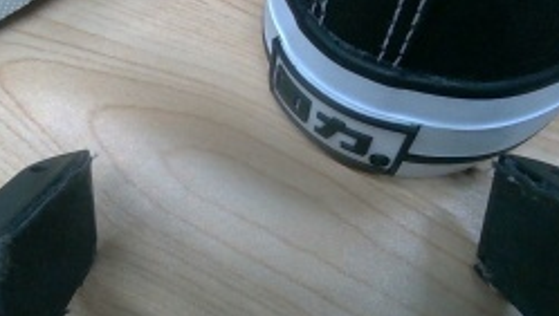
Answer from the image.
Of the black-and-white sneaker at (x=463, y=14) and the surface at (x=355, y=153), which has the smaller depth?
The black-and-white sneaker at (x=463, y=14).
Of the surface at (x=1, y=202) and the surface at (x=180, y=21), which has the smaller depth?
The surface at (x=1, y=202).
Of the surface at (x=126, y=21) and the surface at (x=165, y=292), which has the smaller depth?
The surface at (x=165, y=292).
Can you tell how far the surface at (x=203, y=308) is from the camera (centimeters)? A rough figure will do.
Around 10 centimetres.
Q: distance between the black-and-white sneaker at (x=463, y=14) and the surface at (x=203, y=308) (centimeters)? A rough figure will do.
Around 7 centimetres.
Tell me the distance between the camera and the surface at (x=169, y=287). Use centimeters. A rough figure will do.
Around 10 centimetres.
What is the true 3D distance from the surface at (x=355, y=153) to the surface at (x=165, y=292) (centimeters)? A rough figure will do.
Around 5 centimetres.
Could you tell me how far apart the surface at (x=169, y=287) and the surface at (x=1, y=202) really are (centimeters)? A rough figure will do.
Around 4 centimetres.
